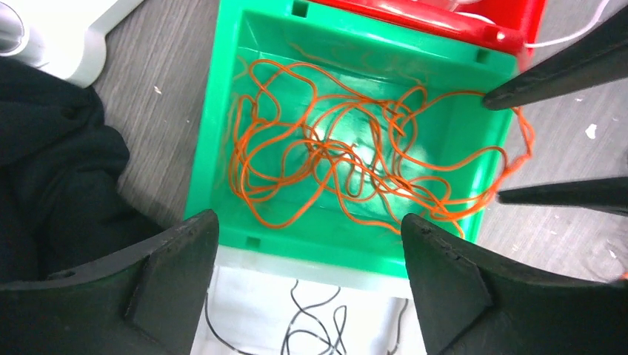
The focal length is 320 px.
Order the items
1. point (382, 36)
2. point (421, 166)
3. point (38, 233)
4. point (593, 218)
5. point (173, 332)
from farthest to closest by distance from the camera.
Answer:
point (593, 218) > point (421, 166) > point (38, 233) > point (382, 36) > point (173, 332)

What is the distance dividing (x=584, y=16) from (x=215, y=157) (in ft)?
0.902

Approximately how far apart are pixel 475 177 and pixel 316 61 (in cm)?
12.5

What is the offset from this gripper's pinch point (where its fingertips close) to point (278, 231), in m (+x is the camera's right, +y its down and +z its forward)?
(-0.016, 0.009, 0.015)

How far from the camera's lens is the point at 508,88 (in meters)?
0.129

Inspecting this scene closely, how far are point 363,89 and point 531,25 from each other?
0.104 m

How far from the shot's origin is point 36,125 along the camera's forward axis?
0.531 ft

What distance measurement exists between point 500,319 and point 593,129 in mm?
254

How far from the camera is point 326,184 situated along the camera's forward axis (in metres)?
0.230

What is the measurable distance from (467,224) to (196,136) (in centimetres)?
18.6

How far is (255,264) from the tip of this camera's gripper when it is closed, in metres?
0.038

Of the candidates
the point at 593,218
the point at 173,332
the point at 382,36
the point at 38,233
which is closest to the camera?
the point at 173,332

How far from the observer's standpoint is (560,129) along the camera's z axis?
241 millimetres

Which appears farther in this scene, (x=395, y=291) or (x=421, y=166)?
(x=421, y=166)

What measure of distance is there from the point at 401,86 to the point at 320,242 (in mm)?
129

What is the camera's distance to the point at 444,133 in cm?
23.3

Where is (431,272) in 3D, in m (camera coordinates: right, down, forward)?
(0.041, 0.032, 0.111)

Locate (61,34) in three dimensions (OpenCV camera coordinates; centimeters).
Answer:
(-13.8, -8.0, 17.4)

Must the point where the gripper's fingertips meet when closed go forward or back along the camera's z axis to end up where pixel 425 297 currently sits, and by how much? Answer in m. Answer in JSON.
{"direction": "back", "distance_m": 0.032}

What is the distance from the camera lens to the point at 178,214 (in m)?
0.231

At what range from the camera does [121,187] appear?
0.224m

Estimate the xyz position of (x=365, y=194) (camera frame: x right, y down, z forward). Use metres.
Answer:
(0.038, 0.011, 0.235)

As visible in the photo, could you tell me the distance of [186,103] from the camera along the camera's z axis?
21.9cm

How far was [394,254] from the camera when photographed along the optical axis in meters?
0.169

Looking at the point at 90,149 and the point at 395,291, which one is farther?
the point at 90,149

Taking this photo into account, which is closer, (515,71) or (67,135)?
(515,71)

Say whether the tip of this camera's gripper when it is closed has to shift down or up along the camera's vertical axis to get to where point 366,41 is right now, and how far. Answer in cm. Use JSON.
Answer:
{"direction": "up", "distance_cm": 8.4}
